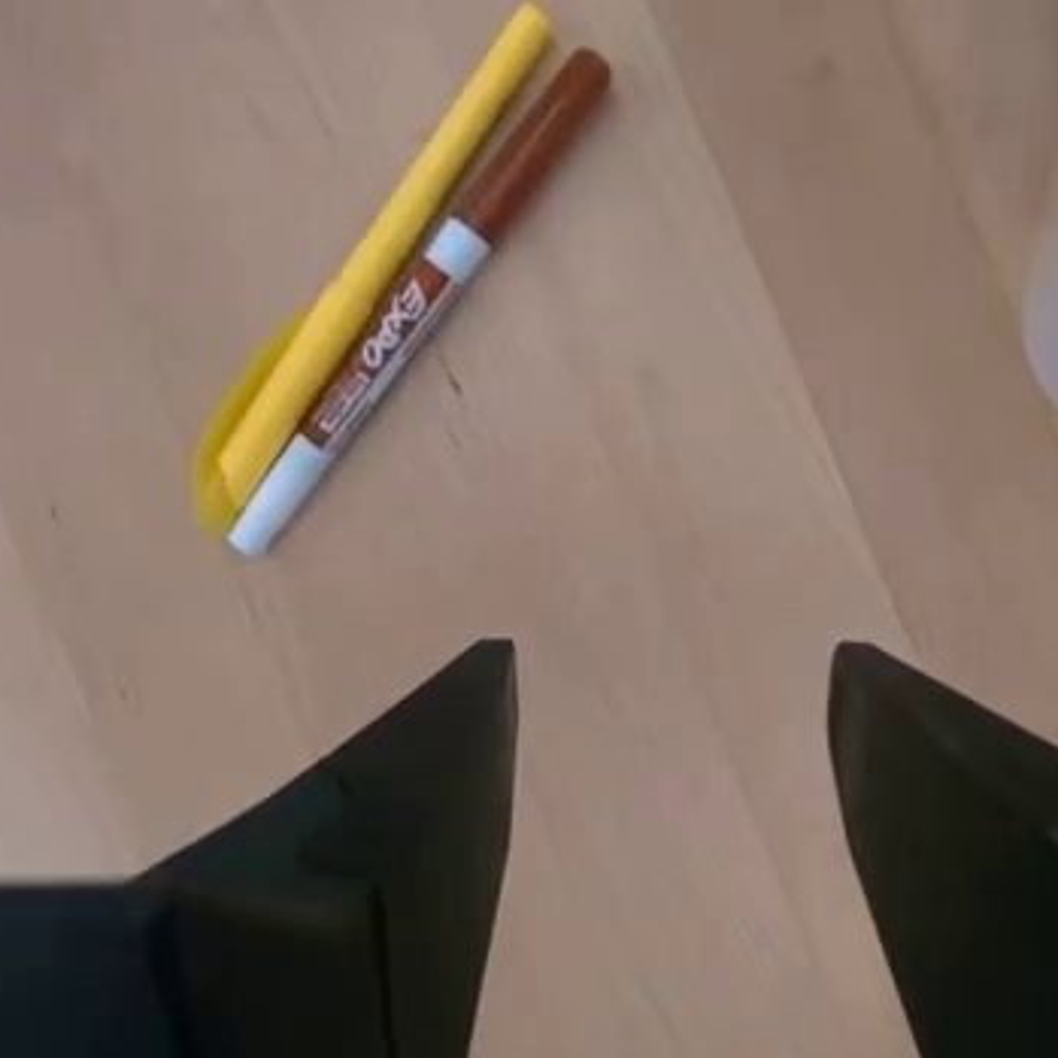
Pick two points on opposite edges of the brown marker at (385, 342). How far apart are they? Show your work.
Physical span ≈ 13.7 cm
Opposite edges: (234, 545), (600, 58)
Apparent span = √((600 − 234)² + (545 − 58)²) = 609 px
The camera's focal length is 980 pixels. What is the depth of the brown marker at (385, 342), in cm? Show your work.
Depth = focal length × physical span ÷ apparent span = 980 × 13.7 ÷ 609 = 22.0 cm
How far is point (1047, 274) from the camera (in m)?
0.216
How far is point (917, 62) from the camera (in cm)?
21.7
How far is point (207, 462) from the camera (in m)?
0.227
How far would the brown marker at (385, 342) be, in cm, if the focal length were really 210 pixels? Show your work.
Depth = focal length × physical span ÷ apparent span = 210 × 13.7 ÷ 609 = 4.7 cm
